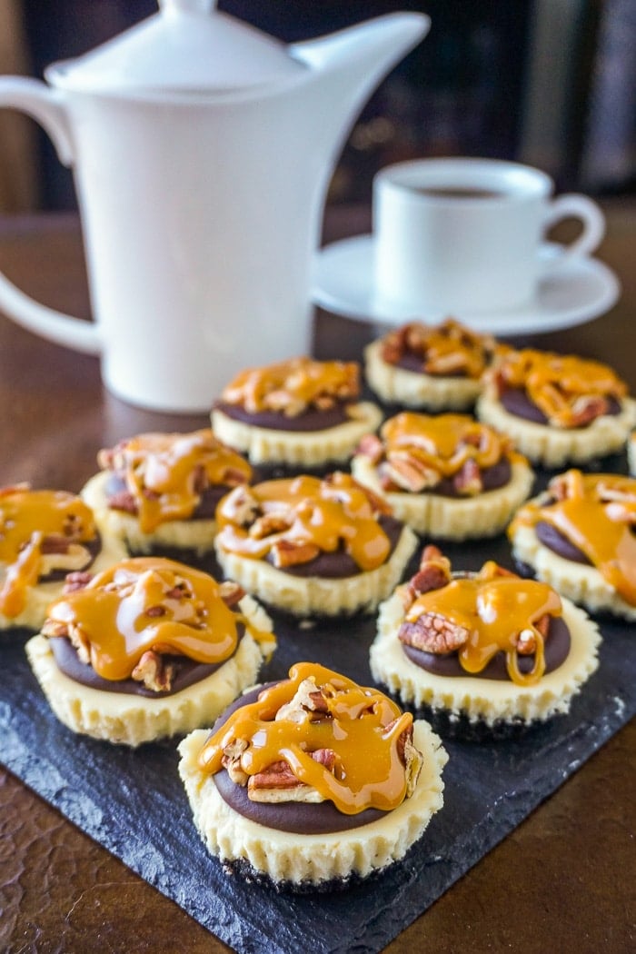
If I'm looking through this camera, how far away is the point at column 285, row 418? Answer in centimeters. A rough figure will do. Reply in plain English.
Somewhere near 59 cm.
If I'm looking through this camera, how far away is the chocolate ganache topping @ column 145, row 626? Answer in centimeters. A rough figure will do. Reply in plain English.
Somewhere near 45 cm.
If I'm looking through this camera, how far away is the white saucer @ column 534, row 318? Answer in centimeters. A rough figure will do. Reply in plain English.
Somewhere near 68 cm.
